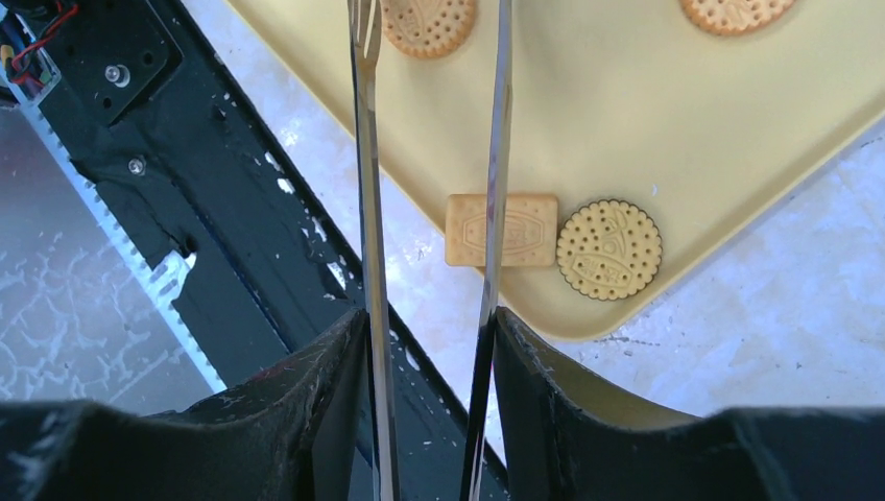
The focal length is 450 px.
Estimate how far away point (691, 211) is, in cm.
21.6
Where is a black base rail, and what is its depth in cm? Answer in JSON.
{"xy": [157, 136], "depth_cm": 27.5}
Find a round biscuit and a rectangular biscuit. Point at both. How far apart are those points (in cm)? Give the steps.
Round biscuit: pixel (428, 23), depth ≈ 23.2 cm
Rectangular biscuit: pixel (530, 231), depth ≈ 22.3 cm
Offset across the image ≈ 11.9 cm
Depth offset = 23.2 - 22.3 = 0.9 cm
Distance = √(offset across the image² + depth offset²) = √(11.9² + 0.9²) = 11.9 cm
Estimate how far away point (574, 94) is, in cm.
22.1
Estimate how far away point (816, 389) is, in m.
0.217
